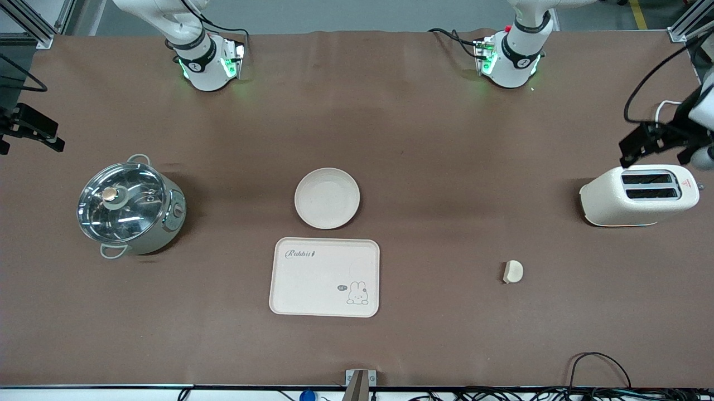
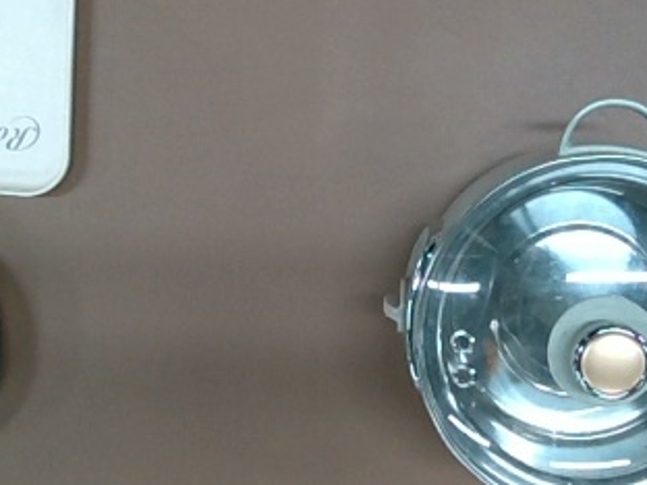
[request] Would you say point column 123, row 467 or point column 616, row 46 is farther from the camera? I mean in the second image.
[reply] point column 123, row 467
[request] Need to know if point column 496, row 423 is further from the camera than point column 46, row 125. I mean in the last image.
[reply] no
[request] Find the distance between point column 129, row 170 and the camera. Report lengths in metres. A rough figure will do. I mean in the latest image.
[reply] 0.67 meters
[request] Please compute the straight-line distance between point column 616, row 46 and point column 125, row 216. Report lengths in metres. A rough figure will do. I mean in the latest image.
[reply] 0.41 meters
